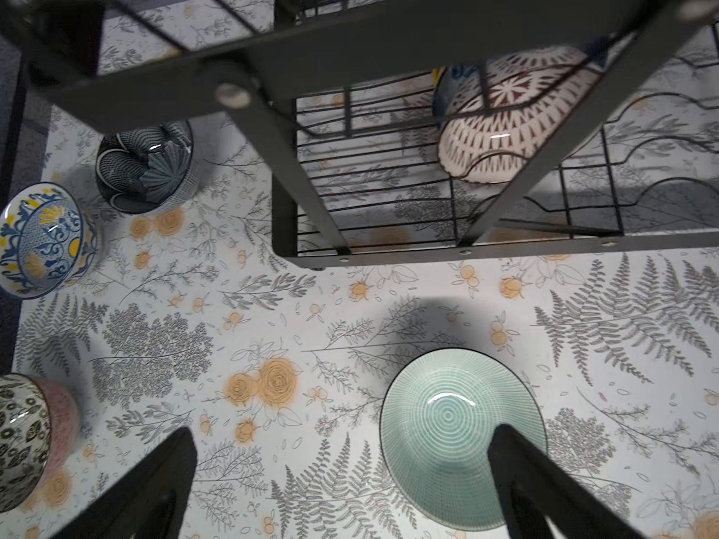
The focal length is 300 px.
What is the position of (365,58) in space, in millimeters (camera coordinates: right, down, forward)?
(1, -46, 71)

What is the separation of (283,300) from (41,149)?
0.448m

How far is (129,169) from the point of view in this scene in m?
0.320

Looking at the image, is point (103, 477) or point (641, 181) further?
point (103, 477)

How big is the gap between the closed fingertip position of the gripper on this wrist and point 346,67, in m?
0.098

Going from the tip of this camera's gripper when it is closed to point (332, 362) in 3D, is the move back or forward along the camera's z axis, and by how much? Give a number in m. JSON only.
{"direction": "forward", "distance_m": 0.201}

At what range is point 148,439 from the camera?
0.309 meters

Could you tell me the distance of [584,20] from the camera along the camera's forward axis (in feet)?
0.216

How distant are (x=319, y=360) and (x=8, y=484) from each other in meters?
0.341

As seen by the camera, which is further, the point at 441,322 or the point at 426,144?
the point at 426,144

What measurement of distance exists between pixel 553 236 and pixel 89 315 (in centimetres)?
50.4

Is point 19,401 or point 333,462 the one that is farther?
point 19,401

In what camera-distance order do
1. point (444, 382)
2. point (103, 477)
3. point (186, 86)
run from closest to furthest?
point (186, 86) → point (444, 382) → point (103, 477)

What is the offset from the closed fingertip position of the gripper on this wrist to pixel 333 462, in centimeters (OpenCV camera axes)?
(-1.9, 11.9, 18.8)

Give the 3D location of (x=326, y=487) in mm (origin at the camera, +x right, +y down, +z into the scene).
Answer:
(-31, 189, 281)

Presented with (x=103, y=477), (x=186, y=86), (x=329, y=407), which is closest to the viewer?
(x=186, y=86)

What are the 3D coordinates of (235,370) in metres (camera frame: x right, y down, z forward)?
(-0.129, 0.098, 0.307)

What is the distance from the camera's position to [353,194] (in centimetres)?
31.7

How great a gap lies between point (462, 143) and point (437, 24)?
0.215m

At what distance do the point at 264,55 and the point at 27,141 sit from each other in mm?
584

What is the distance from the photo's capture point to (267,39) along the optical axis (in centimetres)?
6.5

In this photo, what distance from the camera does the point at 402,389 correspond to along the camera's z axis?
0.263 meters

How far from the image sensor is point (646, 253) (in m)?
0.275

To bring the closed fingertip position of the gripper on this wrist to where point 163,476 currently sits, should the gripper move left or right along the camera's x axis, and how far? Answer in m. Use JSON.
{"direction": "left", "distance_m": 0.048}

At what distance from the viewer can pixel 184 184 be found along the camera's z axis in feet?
0.934

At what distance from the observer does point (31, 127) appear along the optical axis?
1.341 feet

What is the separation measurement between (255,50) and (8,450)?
0.486m
